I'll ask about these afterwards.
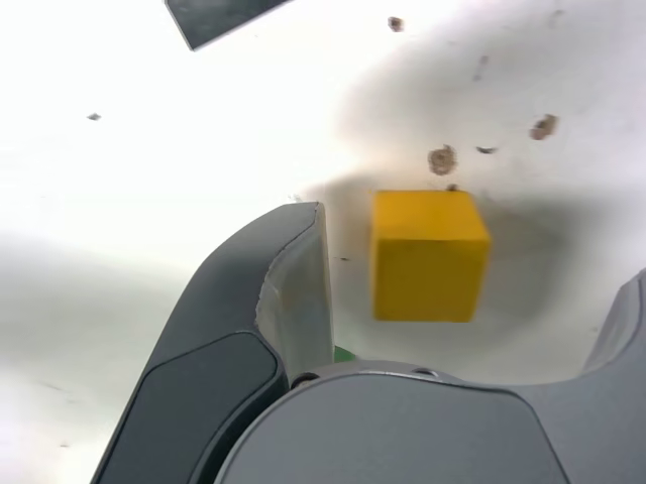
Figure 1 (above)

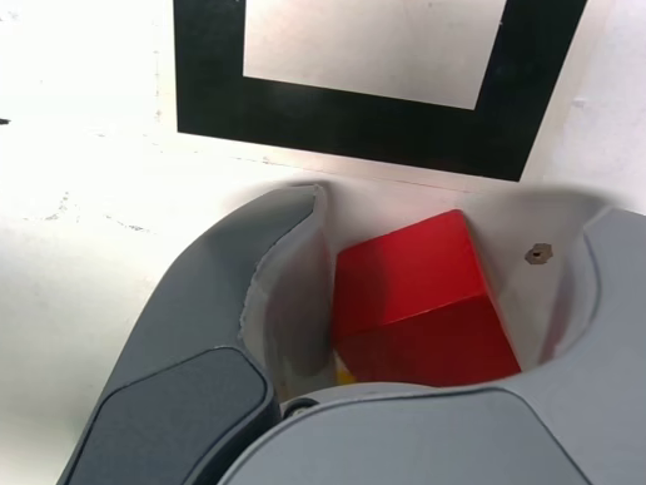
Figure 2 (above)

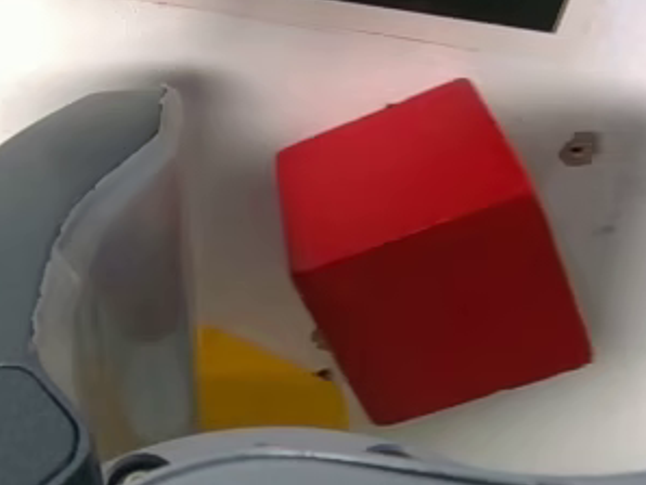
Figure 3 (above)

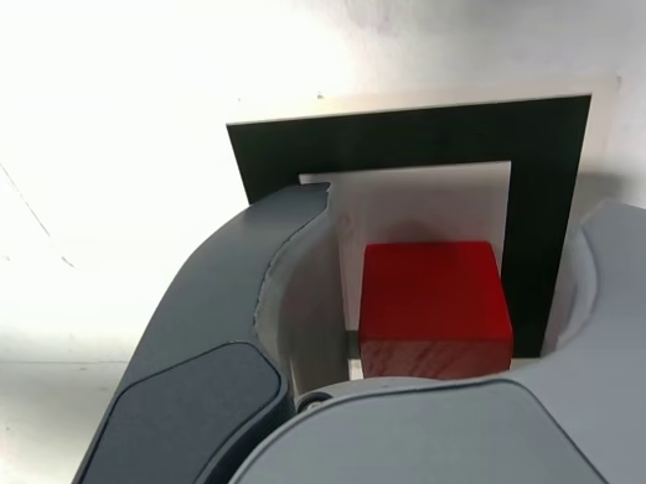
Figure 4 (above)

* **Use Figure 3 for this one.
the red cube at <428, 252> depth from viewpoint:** 0.14 m
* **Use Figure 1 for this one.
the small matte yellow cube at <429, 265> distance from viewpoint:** 0.14 m
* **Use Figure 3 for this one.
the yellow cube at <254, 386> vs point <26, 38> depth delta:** 0.05 m
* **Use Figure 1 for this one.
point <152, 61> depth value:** 0.15 m
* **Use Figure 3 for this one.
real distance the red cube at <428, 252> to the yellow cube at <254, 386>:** 0.08 m
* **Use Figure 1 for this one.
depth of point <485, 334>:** 0.21 m
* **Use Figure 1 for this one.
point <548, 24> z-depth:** 0.13 m
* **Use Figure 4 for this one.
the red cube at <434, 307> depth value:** 0.13 m
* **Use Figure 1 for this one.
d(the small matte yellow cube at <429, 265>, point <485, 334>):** 0.10 m
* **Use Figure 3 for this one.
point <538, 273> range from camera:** 0.14 m
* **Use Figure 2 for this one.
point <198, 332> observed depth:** 0.08 m
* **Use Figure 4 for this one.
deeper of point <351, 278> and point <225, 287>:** point <351, 278>
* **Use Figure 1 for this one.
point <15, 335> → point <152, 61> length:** 0.20 m
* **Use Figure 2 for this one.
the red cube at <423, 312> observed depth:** 0.12 m
